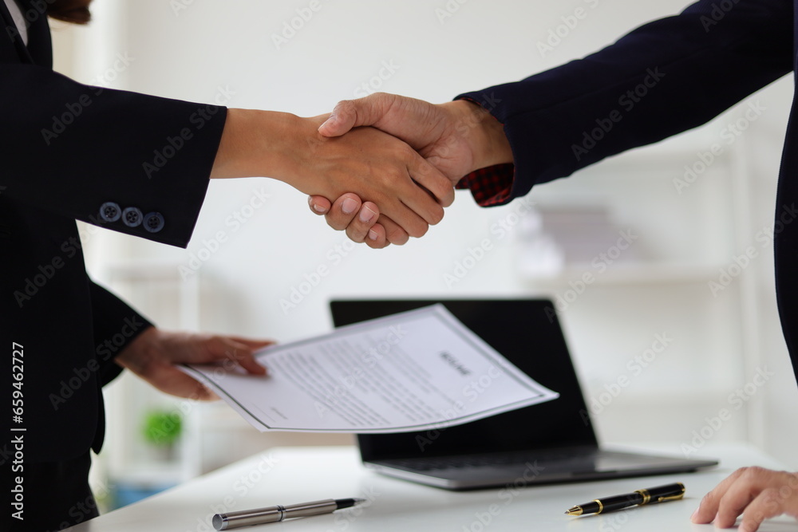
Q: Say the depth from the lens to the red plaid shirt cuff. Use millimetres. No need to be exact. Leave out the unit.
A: 1170
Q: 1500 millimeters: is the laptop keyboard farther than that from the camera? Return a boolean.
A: false
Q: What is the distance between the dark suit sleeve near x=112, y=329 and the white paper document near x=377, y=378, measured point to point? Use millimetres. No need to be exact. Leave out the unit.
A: 280
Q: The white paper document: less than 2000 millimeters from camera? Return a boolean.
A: true
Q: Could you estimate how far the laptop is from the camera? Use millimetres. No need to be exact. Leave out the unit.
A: 1158
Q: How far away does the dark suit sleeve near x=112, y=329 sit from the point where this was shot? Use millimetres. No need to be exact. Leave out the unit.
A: 1088
